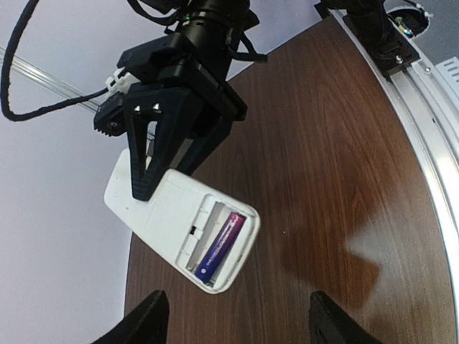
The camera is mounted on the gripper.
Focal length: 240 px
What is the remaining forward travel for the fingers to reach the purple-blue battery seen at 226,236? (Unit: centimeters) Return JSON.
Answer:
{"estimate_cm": 3.9}
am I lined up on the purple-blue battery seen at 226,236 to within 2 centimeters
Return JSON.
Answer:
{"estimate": true}
